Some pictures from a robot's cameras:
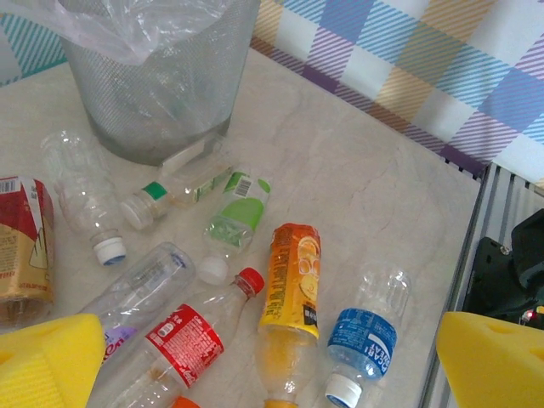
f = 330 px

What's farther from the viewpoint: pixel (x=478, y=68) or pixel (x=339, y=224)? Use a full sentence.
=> Of pixel (x=478, y=68) and pixel (x=339, y=224), the more remote from the camera is pixel (x=478, y=68).
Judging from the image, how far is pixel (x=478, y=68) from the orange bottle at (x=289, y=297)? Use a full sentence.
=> The distance separating pixel (x=478, y=68) and the orange bottle at (x=289, y=297) is roughly 21.2 in.
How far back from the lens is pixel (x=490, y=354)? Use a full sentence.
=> Seen from the camera, pixel (x=490, y=354) lies at a depth of 2.9 in.
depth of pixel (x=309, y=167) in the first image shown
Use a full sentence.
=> The image puts pixel (x=309, y=167) in the first image shown at a depth of 21.3 in.
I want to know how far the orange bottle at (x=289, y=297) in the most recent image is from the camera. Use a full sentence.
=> The orange bottle at (x=289, y=297) in the most recent image lies at roughly 13.4 in from the camera.
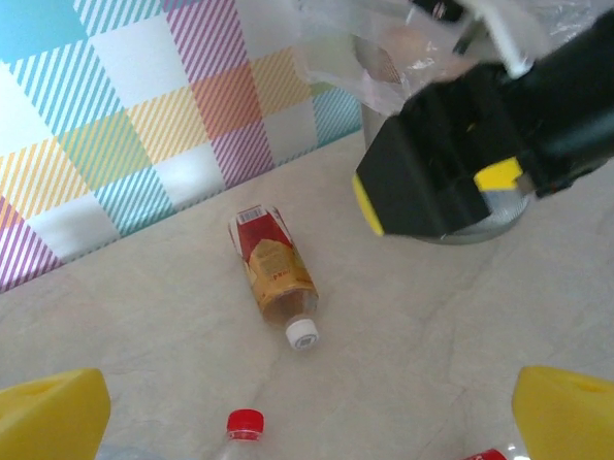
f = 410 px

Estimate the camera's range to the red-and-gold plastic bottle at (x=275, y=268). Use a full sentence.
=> The red-and-gold plastic bottle at (x=275, y=268) is at a depth of 16.9 in.
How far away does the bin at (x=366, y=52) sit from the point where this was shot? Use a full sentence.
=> The distance between the lens and the bin at (x=366, y=52) is 14.3 in.
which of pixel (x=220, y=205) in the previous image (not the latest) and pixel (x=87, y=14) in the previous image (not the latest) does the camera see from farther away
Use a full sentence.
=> Checking pixel (x=220, y=205) in the previous image (not the latest) against pixel (x=87, y=14) in the previous image (not the latest), the farther from the camera turns out to be pixel (x=220, y=205) in the previous image (not the latest).
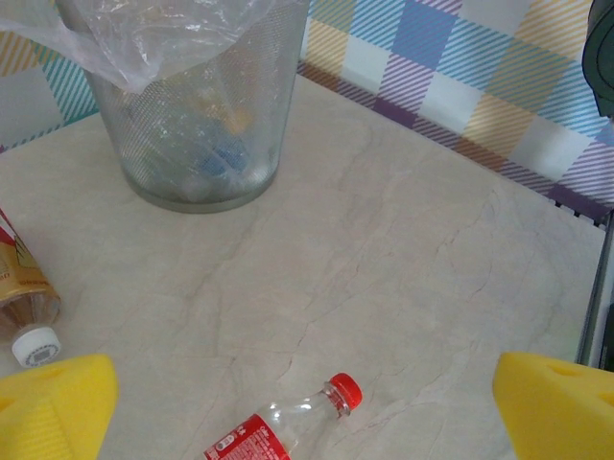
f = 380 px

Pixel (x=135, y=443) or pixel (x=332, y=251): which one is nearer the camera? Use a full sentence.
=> Of pixel (x=135, y=443) and pixel (x=332, y=251), nearest the camera position is pixel (x=135, y=443).
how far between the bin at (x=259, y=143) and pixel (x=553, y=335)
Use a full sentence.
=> The 3D distance between the bin at (x=259, y=143) and pixel (x=553, y=335) comes to 15.5 in.
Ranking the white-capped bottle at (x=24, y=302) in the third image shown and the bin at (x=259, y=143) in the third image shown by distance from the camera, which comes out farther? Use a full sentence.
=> When the white-capped bottle at (x=24, y=302) in the third image shown and the bin at (x=259, y=143) in the third image shown are compared by camera distance, the farther is the bin.
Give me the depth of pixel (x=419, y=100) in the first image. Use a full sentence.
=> Pixel (x=419, y=100) in the first image lies at roughly 26.2 in from the camera.
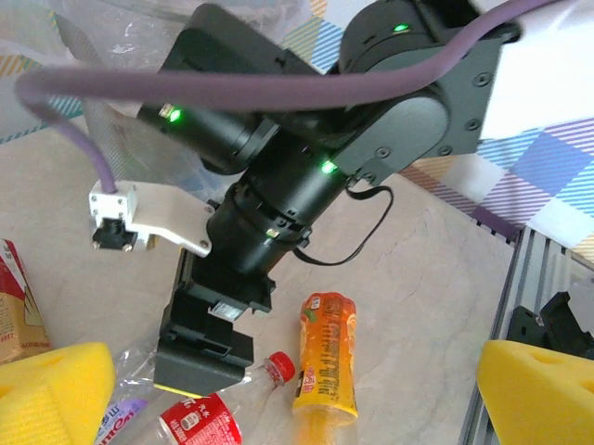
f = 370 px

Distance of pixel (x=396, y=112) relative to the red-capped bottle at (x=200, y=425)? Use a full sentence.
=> The straight-line distance between the red-capped bottle at (x=200, y=425) and pixel (x=396, y=112) is 11.0 in.
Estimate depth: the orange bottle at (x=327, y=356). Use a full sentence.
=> Seen from the camera, the orange bottle at (x=327, y=356) lies at a depth of 14.1 in.
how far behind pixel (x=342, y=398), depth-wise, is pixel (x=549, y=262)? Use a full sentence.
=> From the viewpoint, pixel (x=549, y=262) is farther than pixel (x=342, y=398) by approximately 11.6 in.
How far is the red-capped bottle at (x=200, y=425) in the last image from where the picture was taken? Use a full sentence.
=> From the lens, the red-capped bottle at (x=200, y=425) in the last image is about 11.5 in away.
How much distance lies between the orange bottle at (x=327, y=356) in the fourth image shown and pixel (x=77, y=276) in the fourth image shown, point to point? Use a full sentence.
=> Pixel (x=77, y=276) in the fourth image shown lies at a distance from the orange bottle at (x=327, y=356) in the fourth image shown of about 11.6 in.
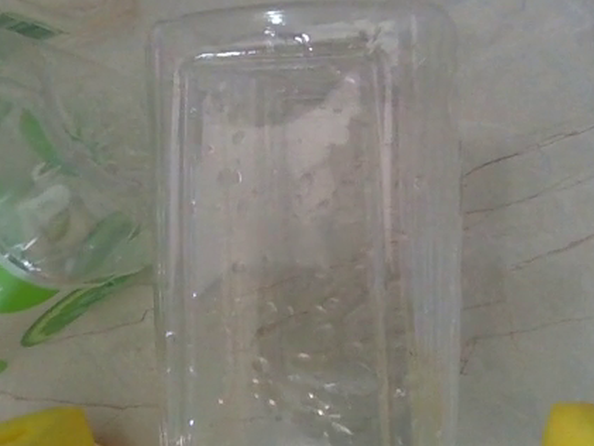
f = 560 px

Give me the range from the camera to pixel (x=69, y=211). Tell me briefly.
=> Looking through the camera, pixel (x=69, y=211) is about 4.6 in away.
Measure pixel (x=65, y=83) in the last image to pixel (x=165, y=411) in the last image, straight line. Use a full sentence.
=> Measured point to point, pixel (x=65, y=83) in the last image and pixel (x=165, y=411) in the last image are 3.8 in apart.
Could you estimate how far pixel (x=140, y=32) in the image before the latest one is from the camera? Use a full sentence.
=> The distance from the camera to pixel (x=140, y=32) in the image before the latest one is 11.2 in.
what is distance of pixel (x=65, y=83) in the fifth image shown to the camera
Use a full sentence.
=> Pixel (x=65, y=83) in the fifth image shown has a depth from the camera of 5.4 in.
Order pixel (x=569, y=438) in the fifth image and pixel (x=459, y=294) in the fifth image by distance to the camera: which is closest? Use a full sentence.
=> Of pixel (x=569, y=438) in the fifth image and pixel (x=459, y=294) in the fifth image, the shallower in depth is pixel (x=569, y=438) in the fifth image.
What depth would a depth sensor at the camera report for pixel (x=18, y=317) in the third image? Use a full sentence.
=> Seen from the camera, pixel (x=18, y=317) in the third image lies at a depth of 12.6 in.
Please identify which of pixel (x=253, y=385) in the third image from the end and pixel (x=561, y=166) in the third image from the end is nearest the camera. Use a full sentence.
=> Depth-wise, of pixel (x=253, y=385) in the third image from the end and pixel (x=561, y=166) in the third image from the end, the nearer is pixel (x=253, y=385) in the third image from the end.
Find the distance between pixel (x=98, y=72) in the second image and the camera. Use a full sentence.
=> Seen from the camera, pixel (x=98, y=72) in the second image lies at a depth of 18.4 in.
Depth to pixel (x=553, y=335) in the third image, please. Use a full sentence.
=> The distance between the camera and pixel (x=553, y=335) in the third image comes out to 16.4 in.
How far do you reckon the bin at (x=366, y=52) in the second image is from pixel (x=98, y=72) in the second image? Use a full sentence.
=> A string stretched from the bin at (x=366, y=52) in the second image to pixel (x=98, y=72) in the second image would measure 12.3 in.
